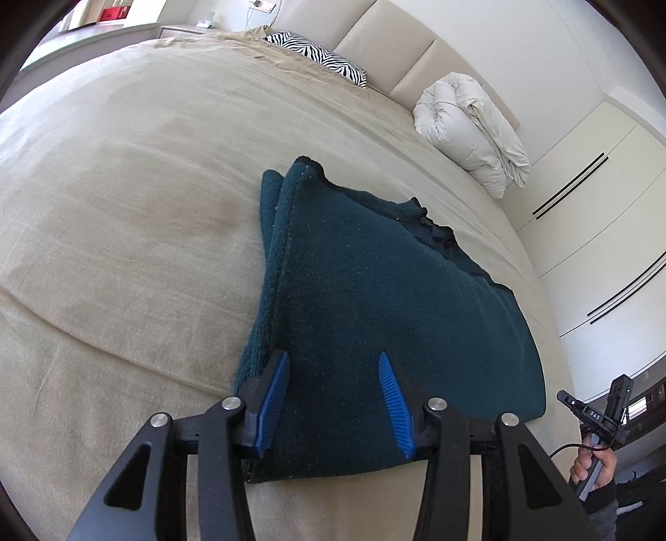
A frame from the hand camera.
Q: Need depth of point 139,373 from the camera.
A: 9.3cm
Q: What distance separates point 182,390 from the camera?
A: 10.4cm
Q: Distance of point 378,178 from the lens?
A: 37.1cm
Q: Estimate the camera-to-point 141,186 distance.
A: 13.9cm
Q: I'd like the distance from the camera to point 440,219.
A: 44.4cm
